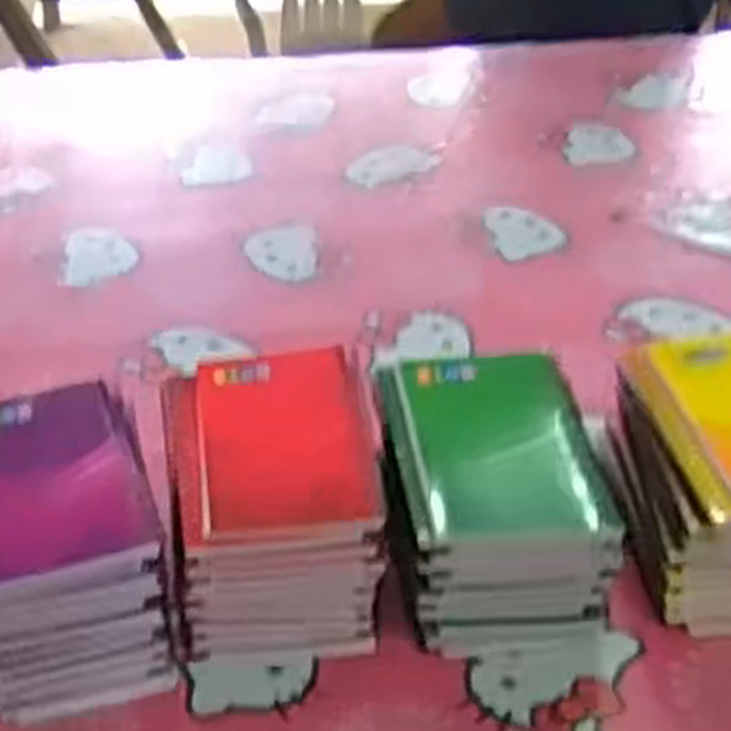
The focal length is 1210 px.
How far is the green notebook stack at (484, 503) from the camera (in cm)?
61.6
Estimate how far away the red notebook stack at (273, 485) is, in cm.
62.0
